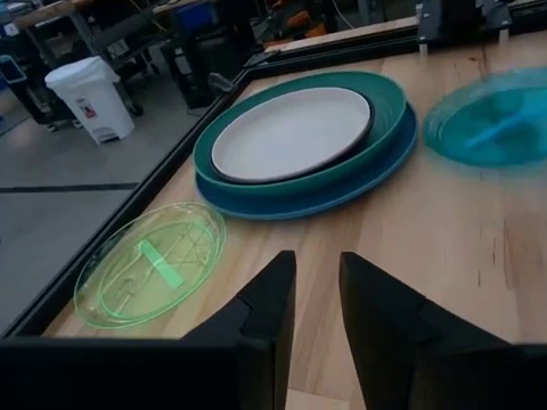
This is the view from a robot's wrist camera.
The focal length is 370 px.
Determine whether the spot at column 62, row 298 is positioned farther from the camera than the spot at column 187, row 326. yes
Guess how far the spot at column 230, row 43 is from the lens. about 302.4 cm
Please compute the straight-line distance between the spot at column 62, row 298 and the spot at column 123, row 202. about 13.4 cm
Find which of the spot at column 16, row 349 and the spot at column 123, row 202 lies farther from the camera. the spot at column 123, row 202
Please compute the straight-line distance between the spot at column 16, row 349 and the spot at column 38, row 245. about 278.8 cm
